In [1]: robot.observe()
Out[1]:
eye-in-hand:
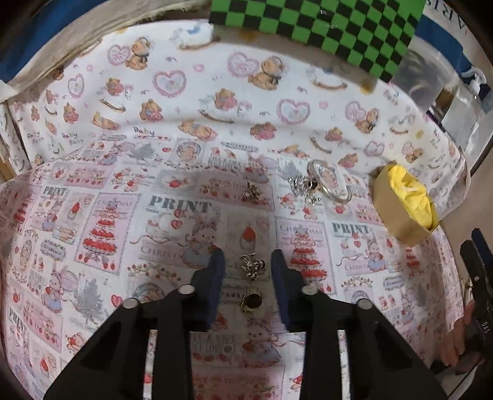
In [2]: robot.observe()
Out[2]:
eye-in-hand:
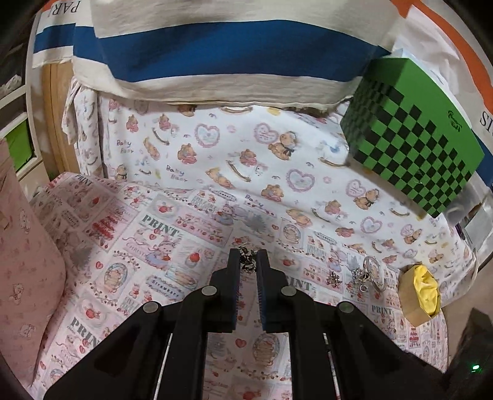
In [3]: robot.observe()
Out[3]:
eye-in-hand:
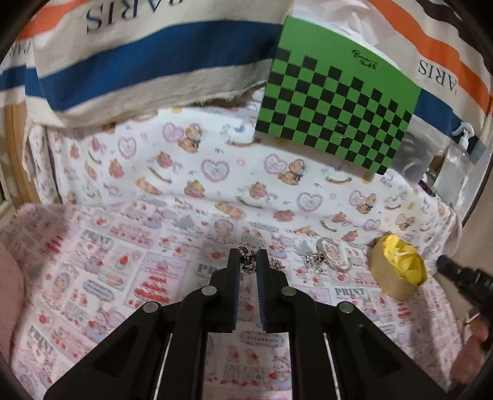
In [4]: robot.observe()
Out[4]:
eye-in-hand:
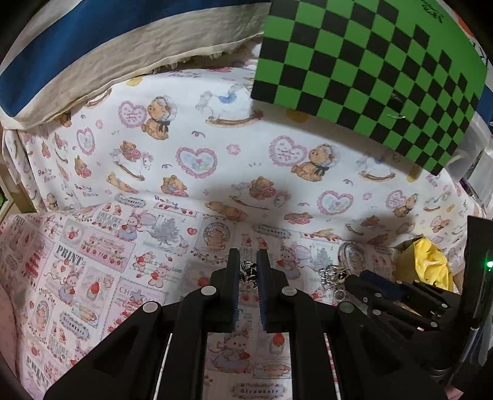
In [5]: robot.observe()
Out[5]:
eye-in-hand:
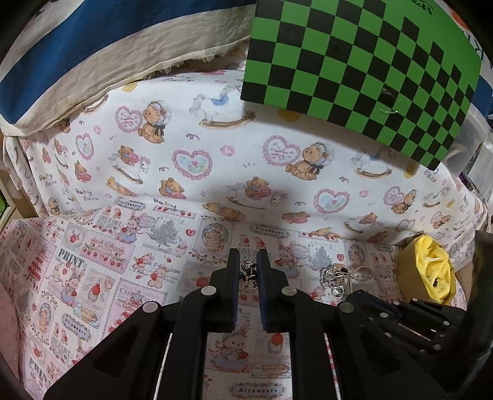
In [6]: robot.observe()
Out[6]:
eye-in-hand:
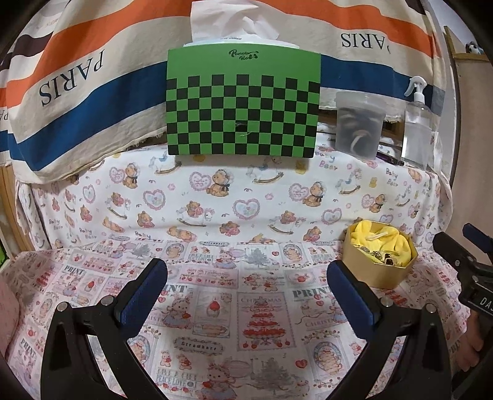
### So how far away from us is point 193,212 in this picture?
Its depth is about 10.1 in.

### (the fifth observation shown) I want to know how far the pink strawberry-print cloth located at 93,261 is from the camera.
Depth: 5.8 in.

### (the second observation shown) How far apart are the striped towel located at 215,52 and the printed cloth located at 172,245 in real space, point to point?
The distance is about 8.4 in.

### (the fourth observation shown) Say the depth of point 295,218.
Maybe 7.8 in.

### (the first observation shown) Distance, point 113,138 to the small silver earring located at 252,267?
Straight line: 9.1 in.

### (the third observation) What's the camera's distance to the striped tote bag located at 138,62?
The depth is 5.4 in.

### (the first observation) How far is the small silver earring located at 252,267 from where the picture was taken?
Its depth is about 5.4 in.

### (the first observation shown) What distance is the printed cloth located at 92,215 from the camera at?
5.2 in.

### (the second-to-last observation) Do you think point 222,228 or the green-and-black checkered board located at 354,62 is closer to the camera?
The green-and-black checkered board located at 354,62 is in front.

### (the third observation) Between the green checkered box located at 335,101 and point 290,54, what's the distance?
It comes to 2.5 in.

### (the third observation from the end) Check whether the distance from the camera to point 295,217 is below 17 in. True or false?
true

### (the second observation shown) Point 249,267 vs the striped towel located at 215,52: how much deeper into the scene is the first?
Close to 2.6 in.

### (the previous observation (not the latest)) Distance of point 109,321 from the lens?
Somewhere near 4.4 in.

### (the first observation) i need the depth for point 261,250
Roughly 5.8 in.

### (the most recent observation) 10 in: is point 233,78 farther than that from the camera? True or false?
false

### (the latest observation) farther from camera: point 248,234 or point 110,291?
Looks like point 248,234.

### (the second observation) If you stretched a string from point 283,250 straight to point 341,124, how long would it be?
I get 8.4 in.

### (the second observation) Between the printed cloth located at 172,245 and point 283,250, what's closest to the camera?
Closer: the printed cloth located at 172,245

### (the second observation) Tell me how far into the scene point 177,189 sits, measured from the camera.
The camera is 10.6 in from point 177,189.

